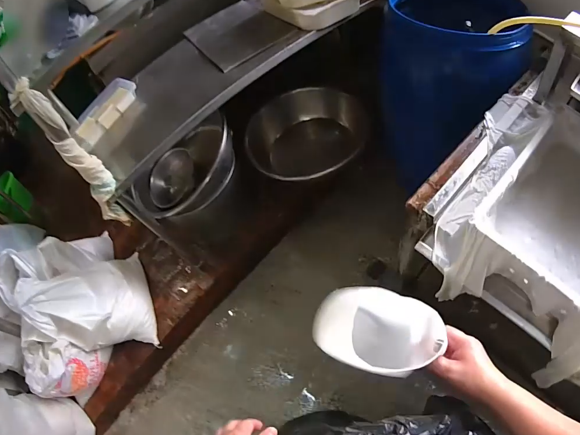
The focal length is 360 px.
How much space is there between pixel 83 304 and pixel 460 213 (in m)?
1.411

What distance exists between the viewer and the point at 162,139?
3.554 feet

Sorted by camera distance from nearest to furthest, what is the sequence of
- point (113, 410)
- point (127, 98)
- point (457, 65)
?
point (457, 65)
point (127, 98)
point (113, 410)

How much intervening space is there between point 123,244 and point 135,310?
0.476 metres

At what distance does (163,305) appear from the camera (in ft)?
5.261

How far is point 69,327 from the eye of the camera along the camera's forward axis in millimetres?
1261

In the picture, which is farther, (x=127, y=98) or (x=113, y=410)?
(x=113, y=410)

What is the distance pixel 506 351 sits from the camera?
1313 millimetres

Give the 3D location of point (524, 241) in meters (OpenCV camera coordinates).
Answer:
(0.489, 0.043, 0.640)

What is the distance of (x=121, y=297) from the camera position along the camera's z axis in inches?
57.16

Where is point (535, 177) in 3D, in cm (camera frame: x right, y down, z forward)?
(56.3, -11.0, 69.3)

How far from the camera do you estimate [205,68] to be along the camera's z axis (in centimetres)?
120.5

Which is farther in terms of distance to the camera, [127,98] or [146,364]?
[146,364]

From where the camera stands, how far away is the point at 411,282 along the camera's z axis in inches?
48.36

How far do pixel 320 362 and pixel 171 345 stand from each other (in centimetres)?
73.4

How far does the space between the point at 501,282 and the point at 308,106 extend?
1323 millimetres

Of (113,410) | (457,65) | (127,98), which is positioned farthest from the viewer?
(113,410)

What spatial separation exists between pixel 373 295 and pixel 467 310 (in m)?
1.043

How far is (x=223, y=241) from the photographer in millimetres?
1635

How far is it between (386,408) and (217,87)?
4.355ft

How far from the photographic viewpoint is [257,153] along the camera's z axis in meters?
1.697

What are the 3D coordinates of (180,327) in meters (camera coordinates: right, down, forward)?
(-0.533, 0.495, 1.588)
